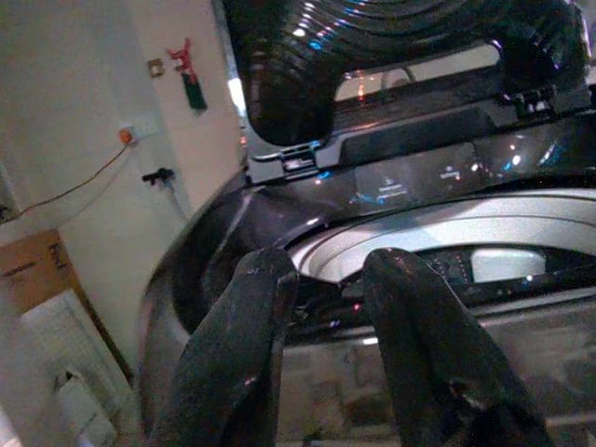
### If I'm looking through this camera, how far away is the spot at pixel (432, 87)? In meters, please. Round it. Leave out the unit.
0.57

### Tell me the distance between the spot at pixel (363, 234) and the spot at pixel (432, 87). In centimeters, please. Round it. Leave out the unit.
25

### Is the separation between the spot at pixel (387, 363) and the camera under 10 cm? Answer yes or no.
Yes

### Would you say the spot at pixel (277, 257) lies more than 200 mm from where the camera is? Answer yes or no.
No

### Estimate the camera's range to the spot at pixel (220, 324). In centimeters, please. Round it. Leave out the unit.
7

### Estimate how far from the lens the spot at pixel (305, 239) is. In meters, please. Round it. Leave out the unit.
0.58

